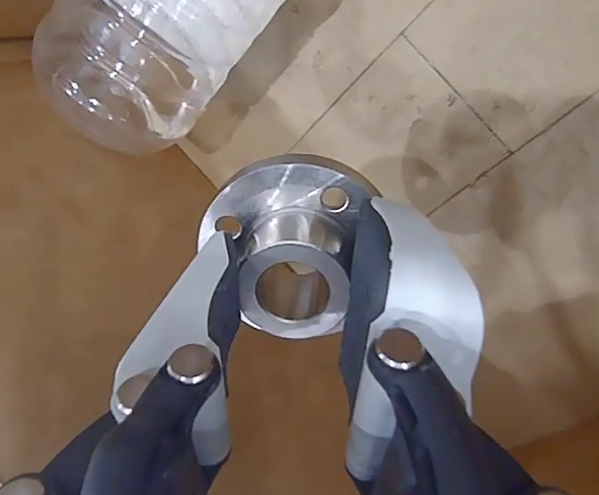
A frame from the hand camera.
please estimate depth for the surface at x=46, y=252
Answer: 16.3 cm.
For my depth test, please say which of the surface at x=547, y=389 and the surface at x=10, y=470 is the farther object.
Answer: The surface at x=547, y=389.
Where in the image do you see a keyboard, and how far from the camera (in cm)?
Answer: Keyboard not visible.
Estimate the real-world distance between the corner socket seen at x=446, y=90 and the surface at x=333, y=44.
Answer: Not in view.
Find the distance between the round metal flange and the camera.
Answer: 12.2 cm.
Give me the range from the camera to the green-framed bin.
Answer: No green-framed bin in view.
